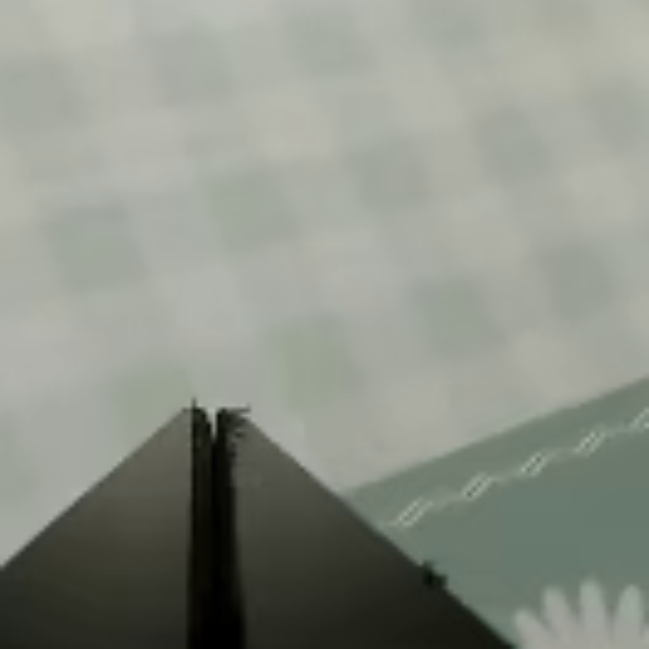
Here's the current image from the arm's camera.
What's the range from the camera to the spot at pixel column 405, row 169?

60.0 centimeters

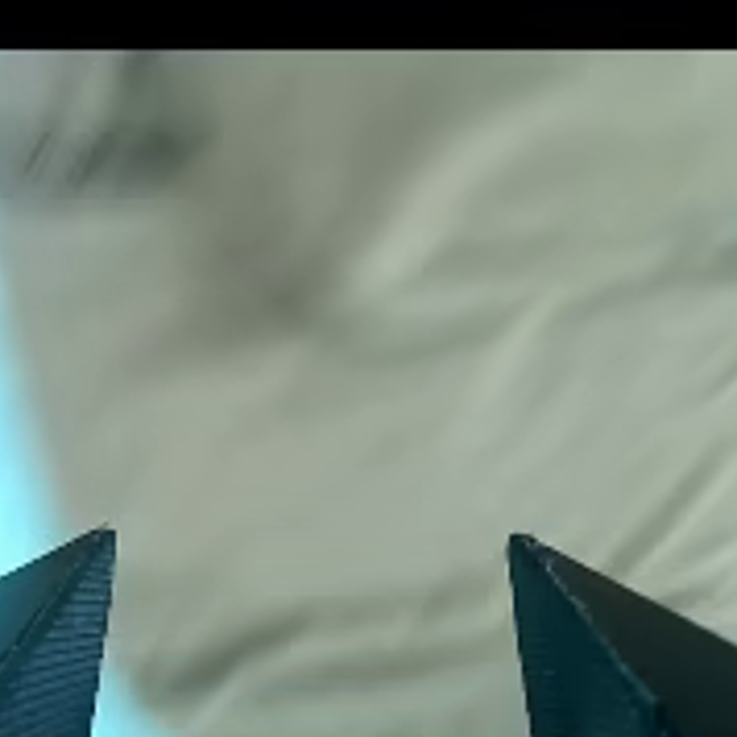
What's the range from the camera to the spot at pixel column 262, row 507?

27.9 centimeters

